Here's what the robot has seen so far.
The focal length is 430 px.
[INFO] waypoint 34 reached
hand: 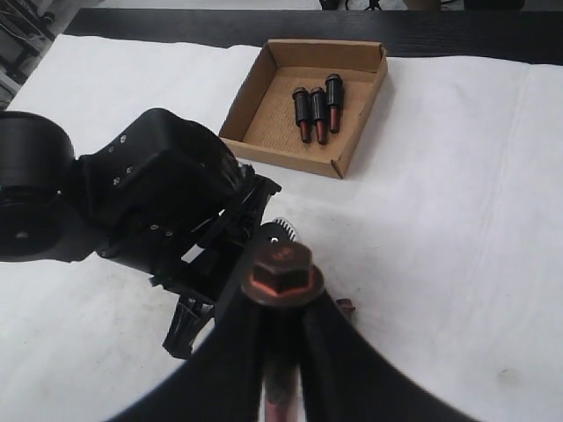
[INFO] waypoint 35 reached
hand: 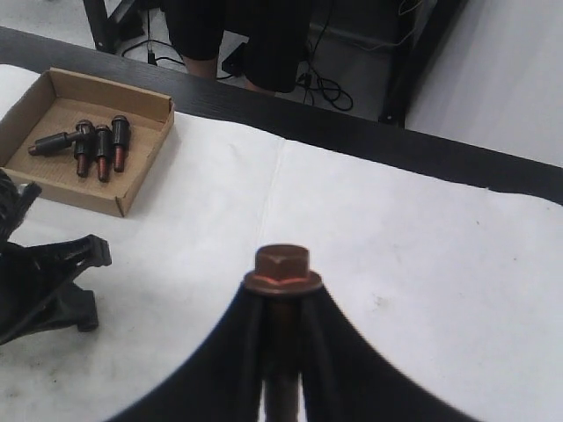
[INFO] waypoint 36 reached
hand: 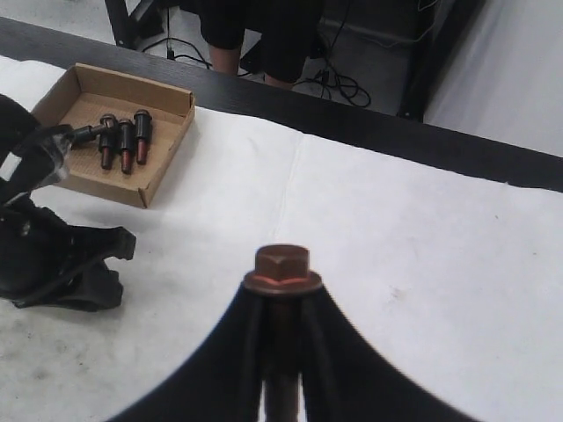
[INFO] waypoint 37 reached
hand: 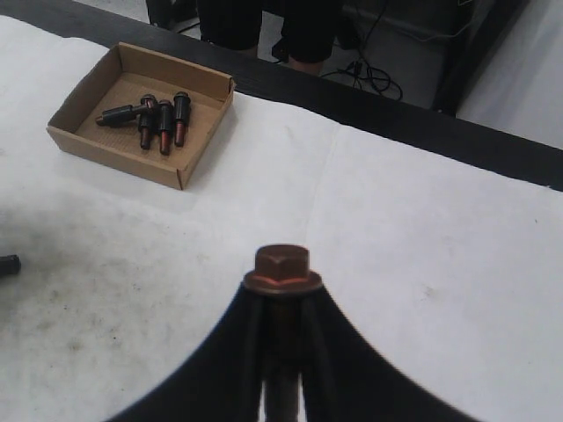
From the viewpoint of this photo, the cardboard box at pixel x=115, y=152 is 0.459 m away.
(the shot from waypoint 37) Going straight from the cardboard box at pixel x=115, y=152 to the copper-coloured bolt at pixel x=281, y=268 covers 0.395 m.
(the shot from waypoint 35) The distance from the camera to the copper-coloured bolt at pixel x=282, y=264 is 0.111 m.
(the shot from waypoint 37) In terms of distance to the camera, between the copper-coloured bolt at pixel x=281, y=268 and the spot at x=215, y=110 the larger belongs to the spot at x=215, y=110.
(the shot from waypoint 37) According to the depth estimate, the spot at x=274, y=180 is 0.505 m from the camera.
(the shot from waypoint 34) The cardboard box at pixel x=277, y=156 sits 0.472 m from the camera.
